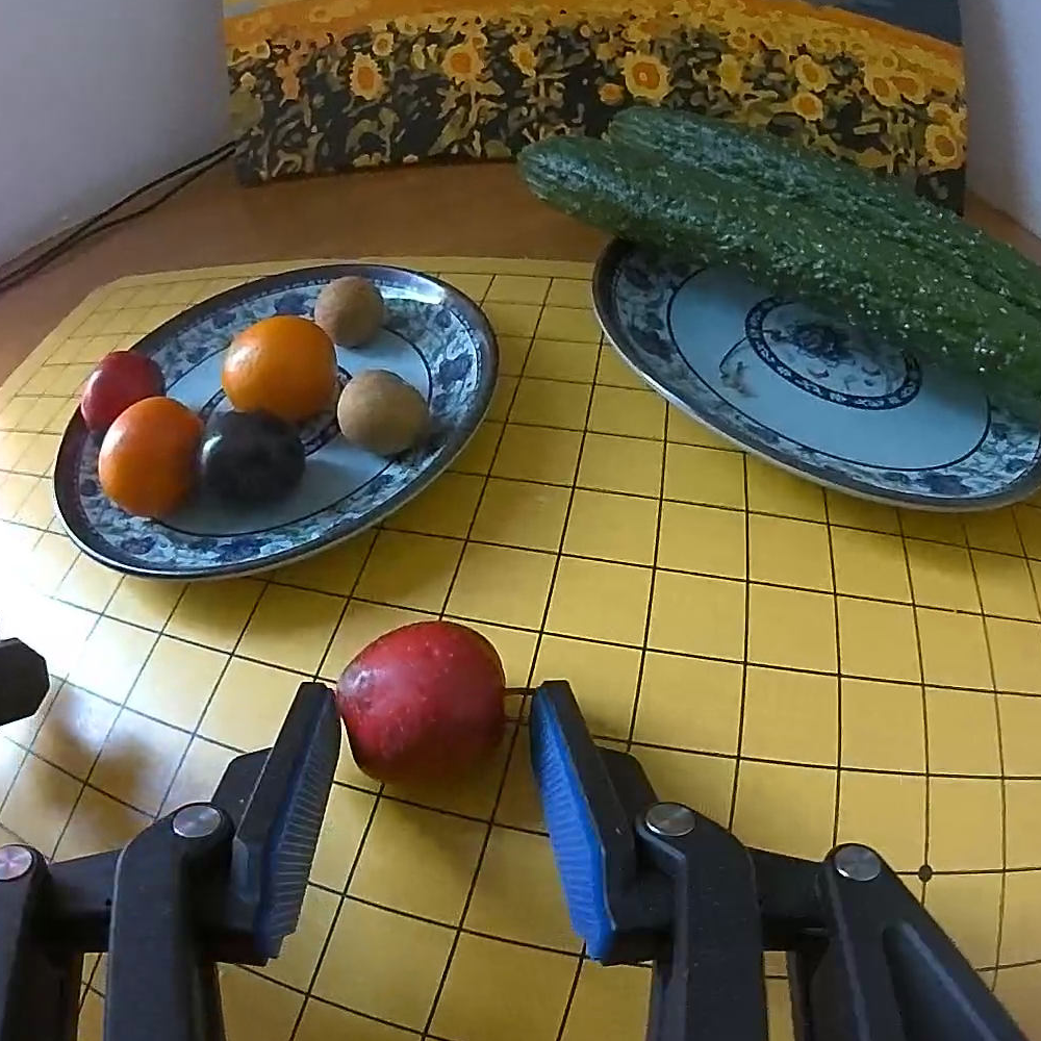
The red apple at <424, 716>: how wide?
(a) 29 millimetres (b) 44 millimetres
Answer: (a) 29 millimetres
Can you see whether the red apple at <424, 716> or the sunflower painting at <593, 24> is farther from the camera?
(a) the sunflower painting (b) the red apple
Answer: (a) the sunflower painting
